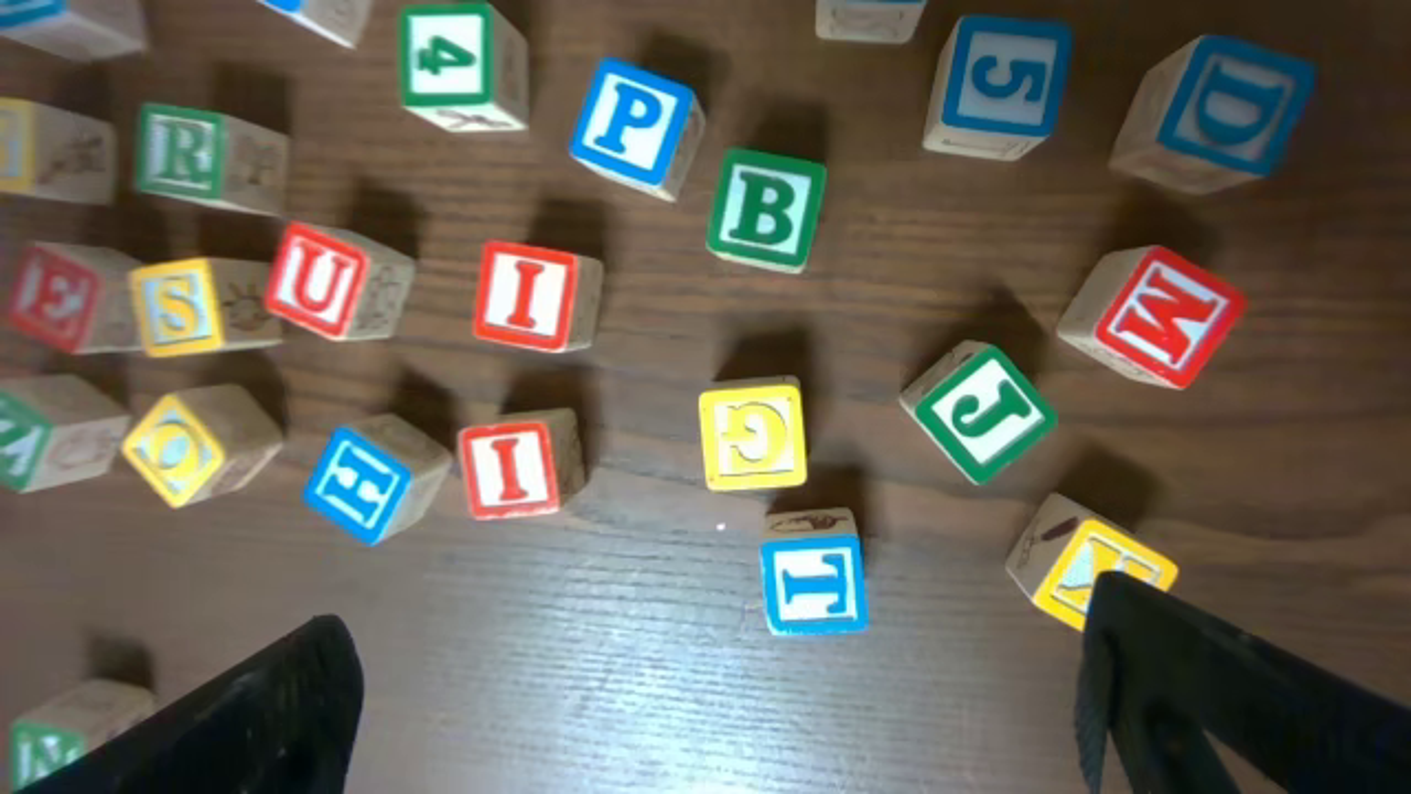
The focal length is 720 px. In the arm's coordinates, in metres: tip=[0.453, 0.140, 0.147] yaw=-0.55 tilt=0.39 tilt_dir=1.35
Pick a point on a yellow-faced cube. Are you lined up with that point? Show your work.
Yellow-faced cube: at (752, 409)
Spot straight below the gripper: (754, 488)
Error right in the image: about -0.002 m
Error up in the image: about 0.024 m
Image right, in the arm's axes = (cos(yaw), sin(yaw)) = (cos(-0.55), sin(-0.55)) = (0.853, -0.523)
Image up, in the arm's axes = (-sin(yaw), cos(yaw)) = (0.523, 0.853)
Move = error right * image right + error up * image up = -0.002 * (0.853, -0.523) + 0.024 * (0.523, 0.853) = (0.011, 0.022) m
New position = tip + move = (0.453, 0.140) + (0.011, 0.022) = (0.464, 0.162) m
Length of the move = sqrt(0.011^2 + 0.022^2) = 0.025 m
Lined up (within 0.02 m)? 0.025 >= 0.02, so no
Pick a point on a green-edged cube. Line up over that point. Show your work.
Green-edged cube: at (772, 186)
Spot straight below the gripper: (754, 488)
Error right in the image: about 0.004 m
Error up in the image: about 0.088 m
Image right, in the arm's axes = (cos(yaw), sin(yaw)) = (cos(-0.55), sin(-0.55)) = (0.853, -0.523)
Image up, in the arm's axes = (-sin(yaw), cos(yaw)) = (0.523, 0.853)
Move = error right * image right + error up * image up = 0.004 * (0.853, -0.523) + 0.088 * (0.523, 0.853) = (0.049, 0.073) m
New position = tip + move = (0.453, 0.140) + (0.049, 0.073) = (0.502, 0.213) m
Length of the move = sqrt(0.049^2 + 0.073^2) = 0.088 m
Lined up before the move (within 0.02 m)? 0.088 >= 0.02, so no
